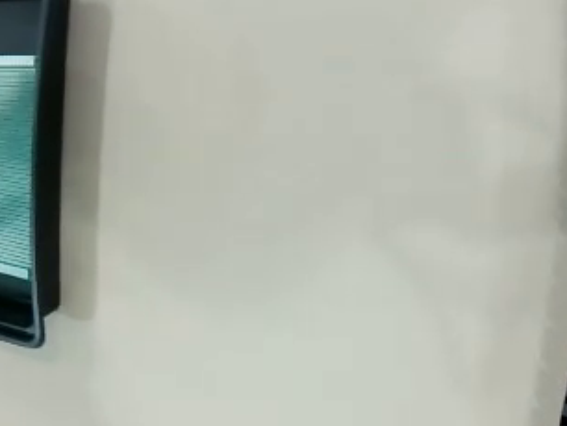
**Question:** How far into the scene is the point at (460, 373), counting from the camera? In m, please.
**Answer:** About 0.25 m.

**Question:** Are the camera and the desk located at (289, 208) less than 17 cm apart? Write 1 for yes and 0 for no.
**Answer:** 0

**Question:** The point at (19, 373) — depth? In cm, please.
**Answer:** About 36 cm.

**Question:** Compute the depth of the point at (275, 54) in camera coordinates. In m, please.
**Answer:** About 0.27 m.

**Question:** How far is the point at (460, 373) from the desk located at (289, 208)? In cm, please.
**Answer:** About 10 cm.

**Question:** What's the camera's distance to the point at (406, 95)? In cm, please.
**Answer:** About 25 cm.

